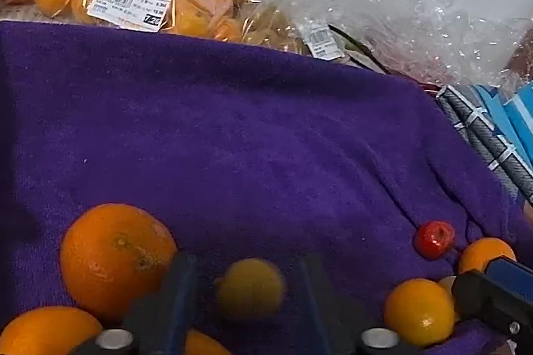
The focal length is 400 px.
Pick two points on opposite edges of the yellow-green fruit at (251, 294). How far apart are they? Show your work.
Actual size ≈ 2.4 cm
Opposite edges: (251, 258), (251, 320)
Apparent size = 320 − 258 = 62 px
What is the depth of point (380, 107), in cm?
30.1
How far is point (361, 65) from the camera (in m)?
0.328
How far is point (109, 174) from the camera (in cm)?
17.7
